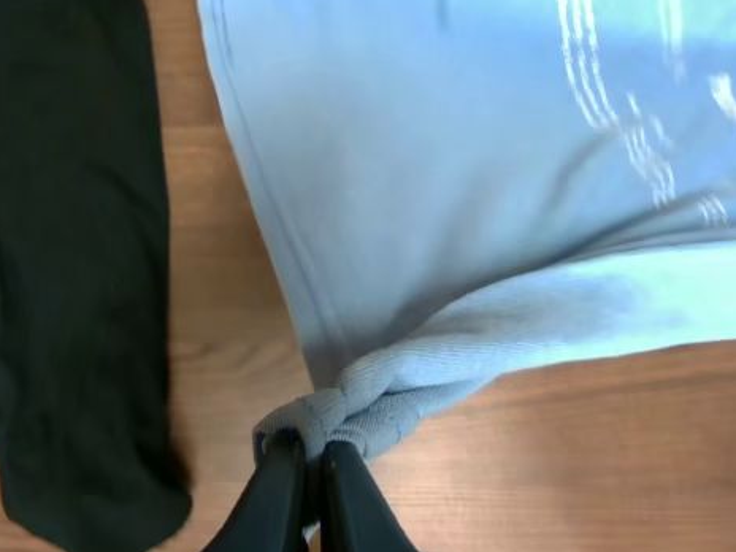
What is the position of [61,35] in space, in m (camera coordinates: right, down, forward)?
(-0.203, -0.159, 0.319)

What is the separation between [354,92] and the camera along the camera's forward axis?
0.341 metres

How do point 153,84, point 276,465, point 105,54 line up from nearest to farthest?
1. point 276,465
2. point 105,54
3. point 153,84

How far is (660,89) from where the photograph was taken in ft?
1.178

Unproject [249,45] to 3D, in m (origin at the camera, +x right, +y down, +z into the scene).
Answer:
(-0.079, -0.154, 0.336)

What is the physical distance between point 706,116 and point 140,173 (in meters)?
0.385

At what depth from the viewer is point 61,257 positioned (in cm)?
35.4

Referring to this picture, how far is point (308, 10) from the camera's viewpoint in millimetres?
337

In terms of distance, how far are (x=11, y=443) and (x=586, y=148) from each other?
46.1 centimetres

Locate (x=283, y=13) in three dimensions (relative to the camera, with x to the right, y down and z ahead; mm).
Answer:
(-57, -174, 336)

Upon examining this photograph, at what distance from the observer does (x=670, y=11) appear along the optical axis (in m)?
0.352

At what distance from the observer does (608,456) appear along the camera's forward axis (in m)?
0.426

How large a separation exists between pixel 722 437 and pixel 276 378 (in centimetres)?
35.0

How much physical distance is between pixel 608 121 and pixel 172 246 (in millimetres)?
316

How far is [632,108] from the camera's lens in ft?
1.170

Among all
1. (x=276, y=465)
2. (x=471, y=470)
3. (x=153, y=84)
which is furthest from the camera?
(x=471, y=470)

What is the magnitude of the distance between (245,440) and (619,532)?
313 mm

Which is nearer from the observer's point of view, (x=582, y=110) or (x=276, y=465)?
(x=276, y=465)

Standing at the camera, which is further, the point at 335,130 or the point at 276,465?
the point at 335,130

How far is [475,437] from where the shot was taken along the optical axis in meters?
0.418

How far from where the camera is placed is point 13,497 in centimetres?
36.8

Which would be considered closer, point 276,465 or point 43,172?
point 276,465

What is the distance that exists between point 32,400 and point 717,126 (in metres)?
0.517
